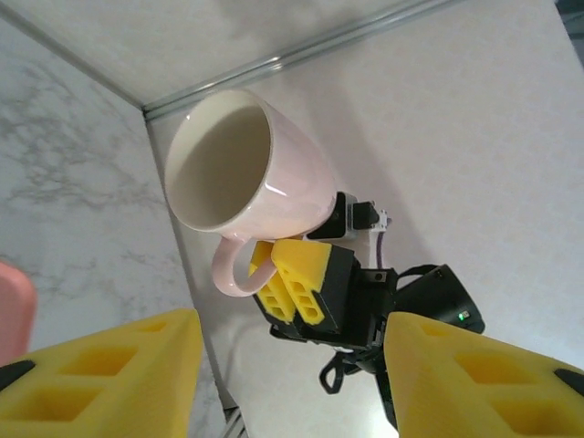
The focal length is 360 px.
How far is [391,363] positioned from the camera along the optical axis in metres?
0.089

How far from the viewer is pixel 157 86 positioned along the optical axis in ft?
2.647

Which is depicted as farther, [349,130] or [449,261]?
[349,130]

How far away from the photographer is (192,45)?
708mm

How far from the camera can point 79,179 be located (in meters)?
0.528

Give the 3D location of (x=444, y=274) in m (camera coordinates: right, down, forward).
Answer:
(0.135, 0.050, 0.313)

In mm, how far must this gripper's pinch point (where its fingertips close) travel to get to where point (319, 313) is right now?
148

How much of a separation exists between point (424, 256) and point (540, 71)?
0.465 metres

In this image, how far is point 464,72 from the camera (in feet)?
2.550

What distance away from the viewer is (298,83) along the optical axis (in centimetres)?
83.7

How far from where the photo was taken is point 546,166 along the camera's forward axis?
0.739m

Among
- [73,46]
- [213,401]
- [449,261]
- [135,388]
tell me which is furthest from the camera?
[449,261]

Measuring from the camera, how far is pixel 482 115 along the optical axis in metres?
0.766

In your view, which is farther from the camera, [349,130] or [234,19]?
[349,130]

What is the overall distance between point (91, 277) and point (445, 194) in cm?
68.1

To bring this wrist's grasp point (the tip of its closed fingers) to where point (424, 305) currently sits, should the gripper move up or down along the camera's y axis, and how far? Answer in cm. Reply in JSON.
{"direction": "down", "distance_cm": 4.6}

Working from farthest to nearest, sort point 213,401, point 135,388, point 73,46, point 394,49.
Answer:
point 394,49, point 213,401, point 73,46, point 135,388

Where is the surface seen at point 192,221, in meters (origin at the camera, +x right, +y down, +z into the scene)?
(-0.056, 0.002, 0.205)

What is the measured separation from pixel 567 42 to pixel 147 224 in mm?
941

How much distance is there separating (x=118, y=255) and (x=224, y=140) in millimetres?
417

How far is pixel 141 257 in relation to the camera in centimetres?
62.1

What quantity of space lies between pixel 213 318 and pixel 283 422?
27.6 centimetres

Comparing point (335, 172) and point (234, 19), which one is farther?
point (335, 172)

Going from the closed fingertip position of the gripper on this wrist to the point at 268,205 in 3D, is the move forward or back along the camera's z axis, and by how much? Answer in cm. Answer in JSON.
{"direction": "forward", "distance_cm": 9.5}

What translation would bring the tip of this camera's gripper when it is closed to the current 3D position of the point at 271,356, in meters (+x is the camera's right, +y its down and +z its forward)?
(-0.044, 0.282, 0.704)

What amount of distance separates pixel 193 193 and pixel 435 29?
31.51 inches

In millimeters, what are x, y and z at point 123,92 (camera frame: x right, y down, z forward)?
(-361, -269, 765)
